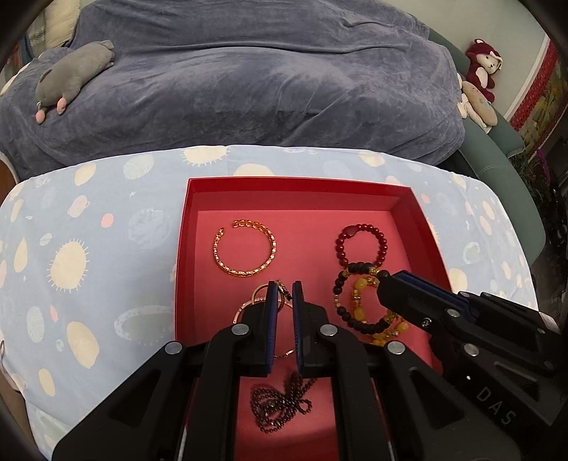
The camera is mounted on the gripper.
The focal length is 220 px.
depth diff the purple-grey blanket at (248, 88) - the red box at (419, 209) ... 13.0 inches
Distance (the red box at (419, 209), the purple-grey blanket at (248, 88)) ... 22.7 inches
farther from camera (the point at (449, 309) vs the point at (311, 105)) ... the point at (311, 105)
real distance the point at (240, 340) to the point at (156, 272) ... 5.8 inches
depth reading for the point at (240, 340) ... 2.9 inches
camera depth of the point at (104, 153) ... 21.0 inches
lens-to-point at (381, 101) distance ... 25.4 inches
